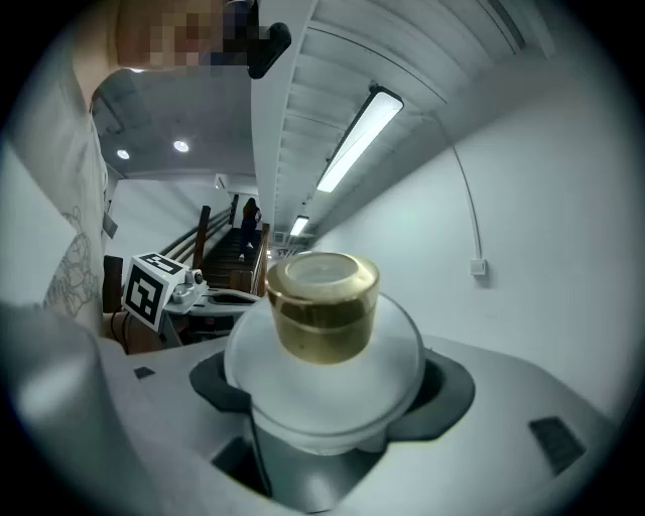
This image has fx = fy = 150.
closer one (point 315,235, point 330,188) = point 330,188
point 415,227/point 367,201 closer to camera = point 415,227
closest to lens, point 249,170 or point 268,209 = point 268,209
